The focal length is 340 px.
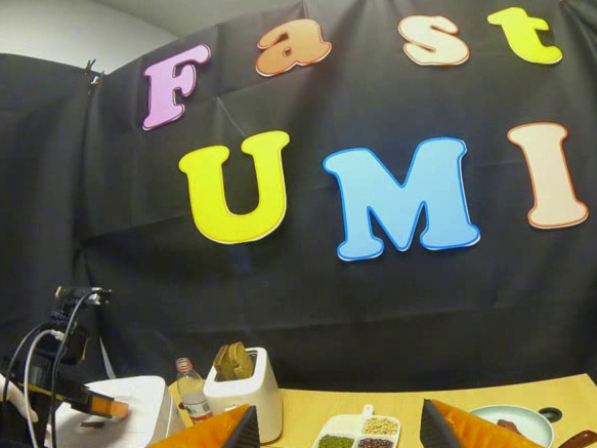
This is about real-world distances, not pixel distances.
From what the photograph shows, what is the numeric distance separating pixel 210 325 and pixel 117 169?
67.6 cm

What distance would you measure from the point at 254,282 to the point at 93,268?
2.173ft

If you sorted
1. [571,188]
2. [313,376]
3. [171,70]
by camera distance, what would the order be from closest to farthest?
[571,188]
[313,376]
[171,70]

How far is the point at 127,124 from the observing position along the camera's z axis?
1004 millimetres

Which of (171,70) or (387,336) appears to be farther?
(171,70)

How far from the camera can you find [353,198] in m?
0.78

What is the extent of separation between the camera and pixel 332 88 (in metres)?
0.81

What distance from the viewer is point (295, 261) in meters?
0.81

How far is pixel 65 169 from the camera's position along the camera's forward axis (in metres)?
0.98

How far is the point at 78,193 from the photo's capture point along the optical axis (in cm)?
104.0

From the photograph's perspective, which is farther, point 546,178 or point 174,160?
point 174,160

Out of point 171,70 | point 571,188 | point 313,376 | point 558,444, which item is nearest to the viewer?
point 558,444

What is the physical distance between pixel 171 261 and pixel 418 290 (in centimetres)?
69.1

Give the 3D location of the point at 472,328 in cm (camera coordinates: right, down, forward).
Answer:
(41.4, 27.4, 66.8)

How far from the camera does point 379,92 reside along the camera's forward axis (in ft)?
2.54

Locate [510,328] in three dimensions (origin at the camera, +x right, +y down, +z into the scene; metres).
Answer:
(0.508, 0.271, 0.633)

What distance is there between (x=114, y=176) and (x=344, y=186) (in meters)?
0.79

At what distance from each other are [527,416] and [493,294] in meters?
0.34

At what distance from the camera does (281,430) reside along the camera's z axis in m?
0.55

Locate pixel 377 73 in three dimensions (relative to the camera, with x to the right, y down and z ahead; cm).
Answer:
(19.3, -46.4, 77.9)

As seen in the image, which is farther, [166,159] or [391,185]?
[166,159]

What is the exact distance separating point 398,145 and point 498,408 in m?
0.70

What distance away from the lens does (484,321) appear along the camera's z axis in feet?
2.16
